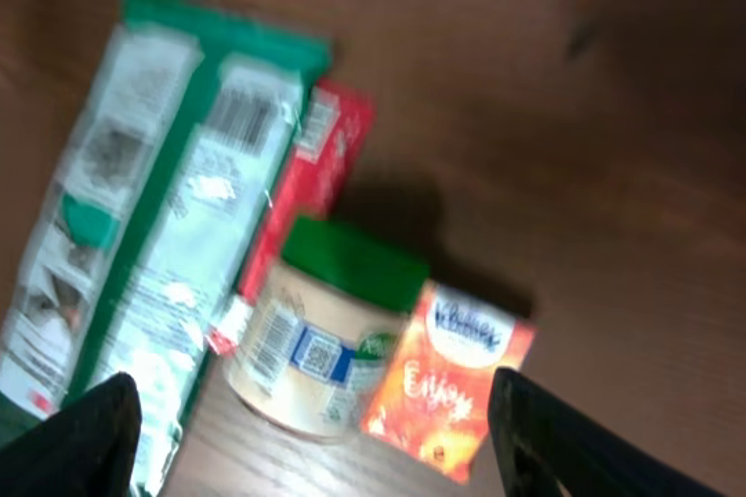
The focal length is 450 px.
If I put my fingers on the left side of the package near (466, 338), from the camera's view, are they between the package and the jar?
yes
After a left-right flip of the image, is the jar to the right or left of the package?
right
